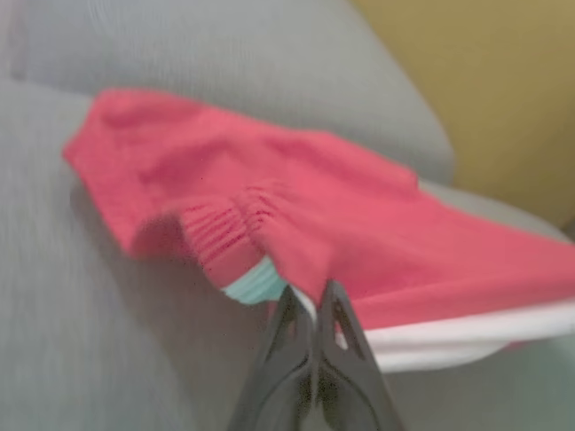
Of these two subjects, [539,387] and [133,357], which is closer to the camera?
[133,357]

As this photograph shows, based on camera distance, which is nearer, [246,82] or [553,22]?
[246,82]

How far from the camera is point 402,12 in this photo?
91.0 cm

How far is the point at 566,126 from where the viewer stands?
642mm

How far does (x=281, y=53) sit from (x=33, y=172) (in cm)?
38.6

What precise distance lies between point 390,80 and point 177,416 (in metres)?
0.62

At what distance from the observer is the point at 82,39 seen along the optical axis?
0.44 m

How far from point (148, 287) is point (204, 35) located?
36.9 centimetres

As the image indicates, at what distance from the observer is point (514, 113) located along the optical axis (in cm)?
67.7

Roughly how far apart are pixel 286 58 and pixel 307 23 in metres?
0.12

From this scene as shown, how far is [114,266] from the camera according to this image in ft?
0.61

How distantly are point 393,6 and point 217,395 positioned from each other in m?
0.96

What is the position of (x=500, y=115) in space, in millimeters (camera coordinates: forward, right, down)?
(694, 342, -161)

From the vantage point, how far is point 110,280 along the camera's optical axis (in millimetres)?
181

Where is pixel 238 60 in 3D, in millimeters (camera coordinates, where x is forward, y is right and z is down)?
(489, -52, -167)

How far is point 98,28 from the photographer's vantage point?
0.44 meters

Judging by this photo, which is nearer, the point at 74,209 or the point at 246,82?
the point at 74,209

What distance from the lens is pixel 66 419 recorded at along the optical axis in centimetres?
13.6

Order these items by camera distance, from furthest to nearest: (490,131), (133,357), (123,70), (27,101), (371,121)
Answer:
(490,131) → (371,121) → (123,70) → (27,101) → (133,357)

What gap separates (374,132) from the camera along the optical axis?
1.918 ft

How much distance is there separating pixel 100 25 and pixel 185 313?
369 millimetres

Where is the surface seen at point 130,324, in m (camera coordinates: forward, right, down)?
(0.170, -0.062, 0.043)

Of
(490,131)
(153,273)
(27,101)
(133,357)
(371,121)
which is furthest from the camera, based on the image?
(490,131)
